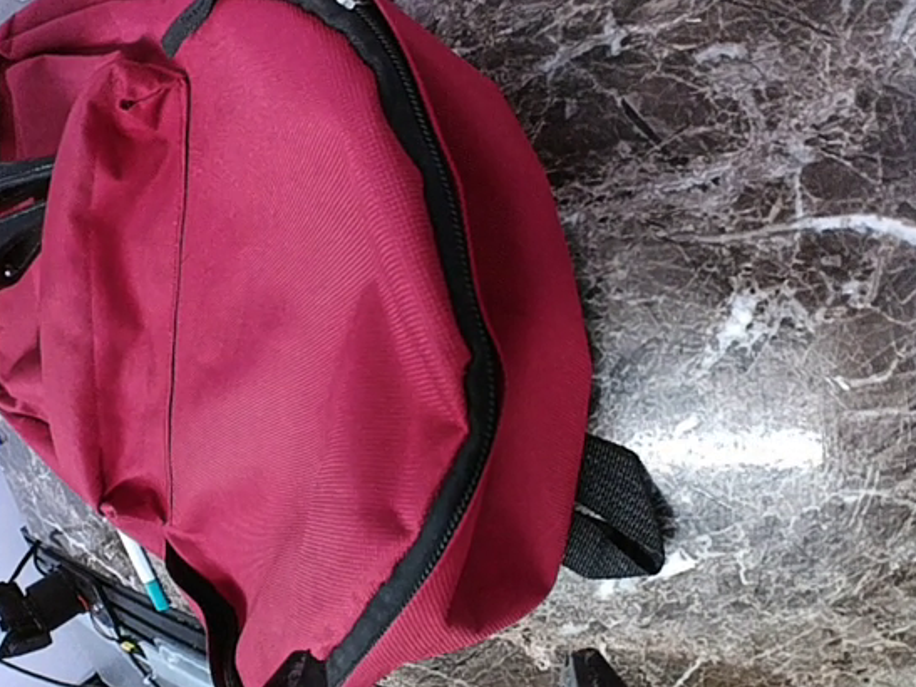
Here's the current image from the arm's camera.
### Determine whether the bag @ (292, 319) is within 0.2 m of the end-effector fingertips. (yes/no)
yes

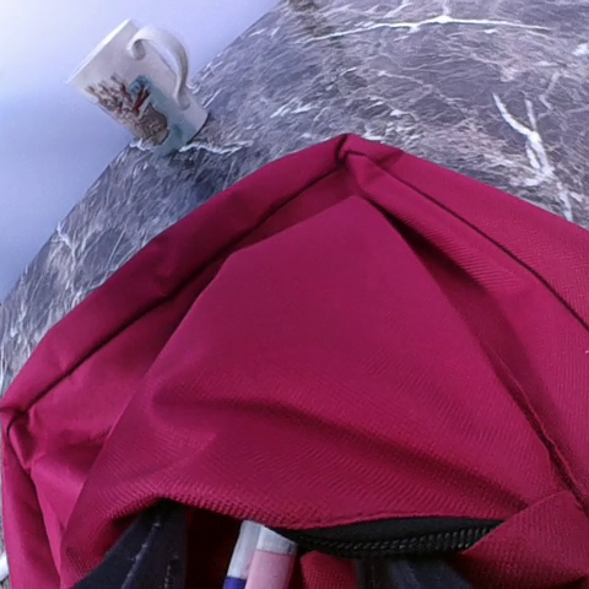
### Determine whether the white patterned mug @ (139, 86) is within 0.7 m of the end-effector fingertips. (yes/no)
yes

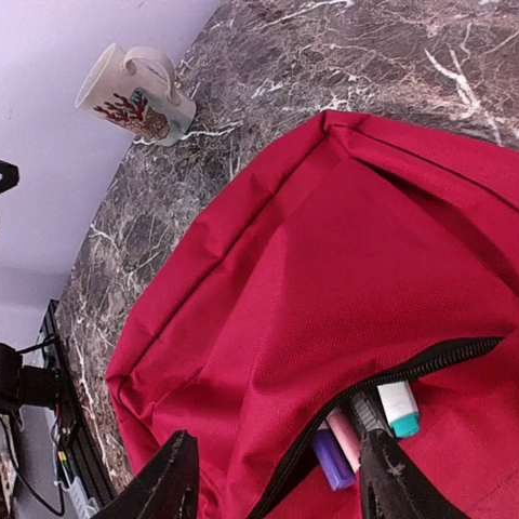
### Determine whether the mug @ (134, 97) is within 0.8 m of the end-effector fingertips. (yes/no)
yes

